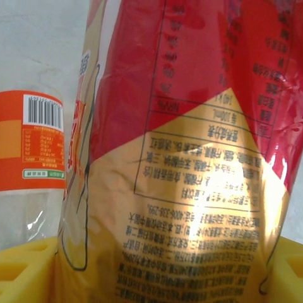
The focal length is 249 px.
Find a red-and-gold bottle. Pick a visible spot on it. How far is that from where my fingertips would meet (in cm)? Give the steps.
Where the fingertips would meet: pixel (150, 246), depth ≈ 9.3 cm
Red-and-gold bottle: pixel (196, 145), depth ≈ 5.3 cm
Ahead = object depth - fingertip depth = 5.3 - 9.3 = -4.0 cm
Right of the fingertips ≈ 1.0 cm
Down from the fingertips ≈ -3.7 cm
Total distance = √(ahead² + right² + down²) = √((-4.0)² + 1.0² + (-3.7)²) = 5.5 cm
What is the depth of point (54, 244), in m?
0.078
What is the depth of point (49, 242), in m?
0.079
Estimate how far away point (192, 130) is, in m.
0.053
